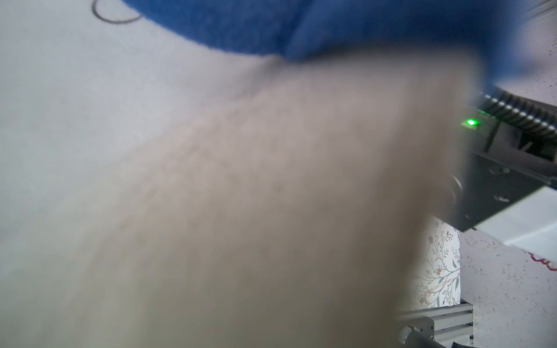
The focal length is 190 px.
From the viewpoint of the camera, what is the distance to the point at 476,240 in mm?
532

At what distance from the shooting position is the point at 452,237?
1.659 ft

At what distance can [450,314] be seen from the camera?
0.47 metres

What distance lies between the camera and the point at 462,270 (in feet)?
1.78

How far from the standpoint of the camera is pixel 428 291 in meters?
0.44

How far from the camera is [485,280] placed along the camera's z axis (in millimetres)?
507

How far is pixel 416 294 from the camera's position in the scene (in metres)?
0.41
